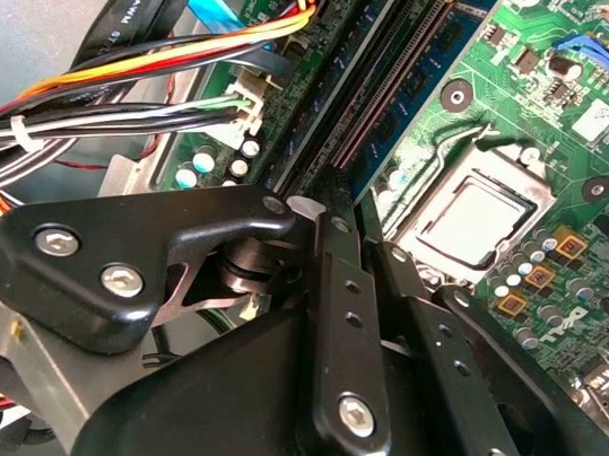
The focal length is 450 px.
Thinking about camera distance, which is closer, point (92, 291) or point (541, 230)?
point (92, 291)

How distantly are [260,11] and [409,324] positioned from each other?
0.363 feet

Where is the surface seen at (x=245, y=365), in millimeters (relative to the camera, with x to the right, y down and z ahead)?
(-10, 23, 76)

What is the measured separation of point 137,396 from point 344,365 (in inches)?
1.30

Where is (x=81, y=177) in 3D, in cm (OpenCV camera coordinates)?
(-9.4, -2.1, 18.9)

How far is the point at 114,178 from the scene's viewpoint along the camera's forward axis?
183mm

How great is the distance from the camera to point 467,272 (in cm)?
19.6

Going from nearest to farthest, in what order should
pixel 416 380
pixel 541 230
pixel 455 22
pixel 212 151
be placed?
pixel 416 380 < pixel 455 22 < pixel 212 151 < pixel 541 230

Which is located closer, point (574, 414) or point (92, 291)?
point (92, 291)

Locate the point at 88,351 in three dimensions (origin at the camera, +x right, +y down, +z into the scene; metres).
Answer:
(-0.034, 0.020, 0.071)

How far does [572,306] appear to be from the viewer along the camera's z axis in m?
0.21

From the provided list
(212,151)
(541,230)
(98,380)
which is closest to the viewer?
(98,380)

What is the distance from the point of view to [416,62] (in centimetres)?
14.8

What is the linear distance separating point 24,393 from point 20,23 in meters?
0.14

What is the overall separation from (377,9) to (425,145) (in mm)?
56

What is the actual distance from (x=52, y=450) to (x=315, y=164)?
190 mm

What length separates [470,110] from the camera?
0.16m

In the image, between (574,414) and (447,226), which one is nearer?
(574,414)

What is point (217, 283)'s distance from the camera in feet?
0.38

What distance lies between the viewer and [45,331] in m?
0.07

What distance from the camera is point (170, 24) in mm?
107

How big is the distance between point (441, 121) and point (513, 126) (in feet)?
0.09

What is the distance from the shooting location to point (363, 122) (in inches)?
6.26
